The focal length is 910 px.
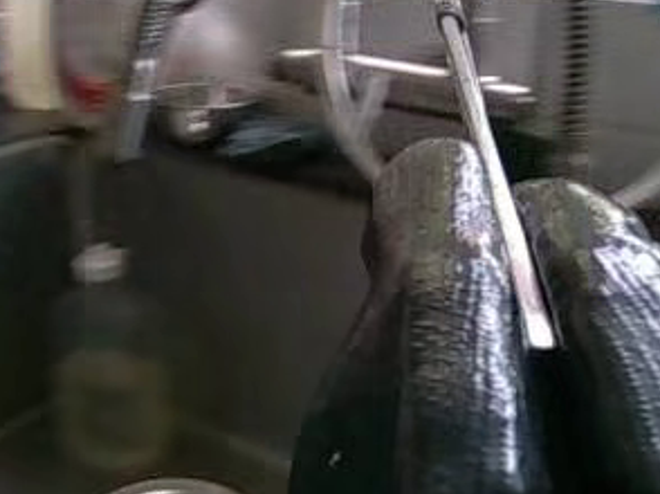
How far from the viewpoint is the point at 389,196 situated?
8.7cm

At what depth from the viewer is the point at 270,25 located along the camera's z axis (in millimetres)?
632

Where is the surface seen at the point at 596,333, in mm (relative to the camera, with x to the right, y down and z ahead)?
(20, 6, 67)

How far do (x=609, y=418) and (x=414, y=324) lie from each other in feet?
0.05

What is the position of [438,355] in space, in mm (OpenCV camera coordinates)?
(7, 7, 61)

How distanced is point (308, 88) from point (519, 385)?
55.7 cm

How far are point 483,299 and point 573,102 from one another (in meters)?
0.34

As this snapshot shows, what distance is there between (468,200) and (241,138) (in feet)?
1.85

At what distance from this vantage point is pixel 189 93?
68.7 centimetres

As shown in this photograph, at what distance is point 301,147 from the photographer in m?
0.63

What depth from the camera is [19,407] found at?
72.7 cm

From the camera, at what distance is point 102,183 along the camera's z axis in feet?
2.33

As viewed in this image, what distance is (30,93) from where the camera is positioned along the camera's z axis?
0.76 metres

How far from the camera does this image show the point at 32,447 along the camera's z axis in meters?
0.70

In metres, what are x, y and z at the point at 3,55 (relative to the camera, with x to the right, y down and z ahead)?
(-0.279, -0.165, 0.776)

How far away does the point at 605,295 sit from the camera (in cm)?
6.9
